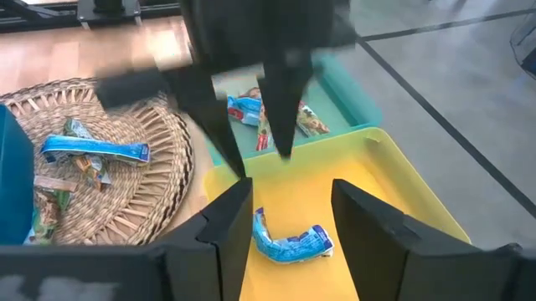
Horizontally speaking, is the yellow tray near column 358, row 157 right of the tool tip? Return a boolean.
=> true
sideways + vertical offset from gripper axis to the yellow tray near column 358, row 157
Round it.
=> Move the gripper 5 inches to the right and 4 inches down.
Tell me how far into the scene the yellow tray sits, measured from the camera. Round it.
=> Estimated at 16 inches.
